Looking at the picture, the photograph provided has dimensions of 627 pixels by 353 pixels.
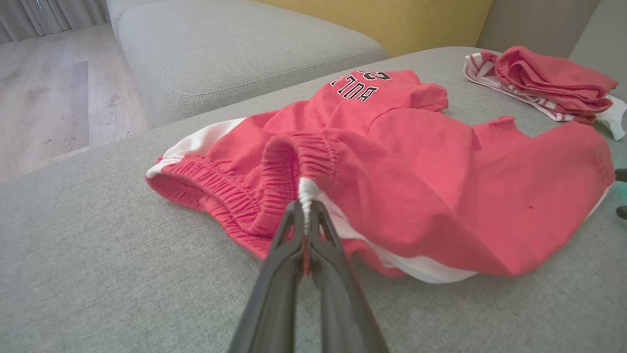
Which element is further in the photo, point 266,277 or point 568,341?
point 568,341

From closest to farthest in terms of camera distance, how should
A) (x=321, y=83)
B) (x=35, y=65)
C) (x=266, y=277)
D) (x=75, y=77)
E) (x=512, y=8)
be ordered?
(x=266, y=277)
(x=321, y=83)
(x=512, y=8)
(x=75, y=77)
(x=35, y=65)

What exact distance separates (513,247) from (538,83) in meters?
0.249

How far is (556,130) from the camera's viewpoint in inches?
8.15

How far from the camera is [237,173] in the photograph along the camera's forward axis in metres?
0.173

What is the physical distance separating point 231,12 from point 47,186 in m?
0.864

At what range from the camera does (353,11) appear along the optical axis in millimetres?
780

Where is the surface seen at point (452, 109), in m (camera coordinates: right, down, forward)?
(0.159, -0.076, 0.297)

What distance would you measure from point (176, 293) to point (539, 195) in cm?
25.0

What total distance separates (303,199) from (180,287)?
0.101m

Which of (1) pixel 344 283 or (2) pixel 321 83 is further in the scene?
(2) pixel 321 83

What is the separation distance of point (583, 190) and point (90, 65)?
226.0 cm

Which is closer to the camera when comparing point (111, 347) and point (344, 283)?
point (344, 283)

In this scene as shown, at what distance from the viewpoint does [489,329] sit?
13.3 cm

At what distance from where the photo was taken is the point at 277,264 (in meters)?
0.071

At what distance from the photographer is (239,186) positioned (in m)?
0.157

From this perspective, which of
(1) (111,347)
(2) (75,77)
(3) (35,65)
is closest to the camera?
(1) (111,347)

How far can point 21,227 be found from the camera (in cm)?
17.8

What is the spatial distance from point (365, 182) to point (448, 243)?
53mm

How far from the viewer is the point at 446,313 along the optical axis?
0.137m

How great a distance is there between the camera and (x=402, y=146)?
0.189 m

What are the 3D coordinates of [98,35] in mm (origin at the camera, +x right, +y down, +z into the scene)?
(-1852, -1216, 2117)

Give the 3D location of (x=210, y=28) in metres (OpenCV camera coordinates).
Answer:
(-0.279, -0.402, 0.693)
